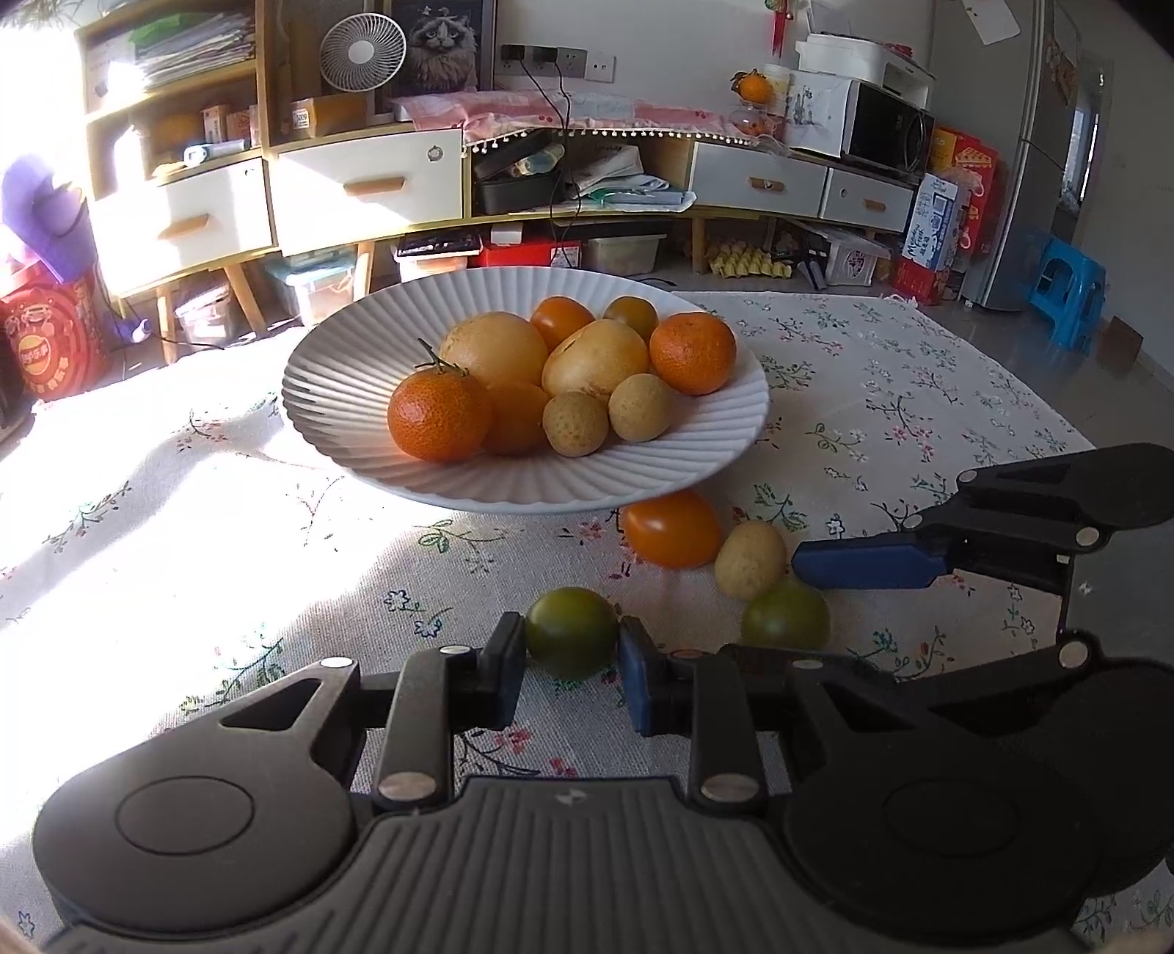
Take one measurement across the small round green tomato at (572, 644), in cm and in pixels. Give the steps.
True size ≈ 2.5 cm
Opposite edges: (572, 587), (572, 681)
Apparent size = 681 − 587 = 94 px
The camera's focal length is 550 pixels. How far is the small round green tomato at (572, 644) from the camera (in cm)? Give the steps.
Depth = focal length × true size / apparent size = 550 × 2.5 / 94 = 14.6 cm
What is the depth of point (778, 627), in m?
0.152
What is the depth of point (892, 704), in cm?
7.5
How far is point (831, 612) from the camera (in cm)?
17.2
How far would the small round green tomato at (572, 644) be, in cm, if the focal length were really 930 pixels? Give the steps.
Depth = focal length × true size / apparent size = 930 × 2.5 / 94 = 24.7 cm
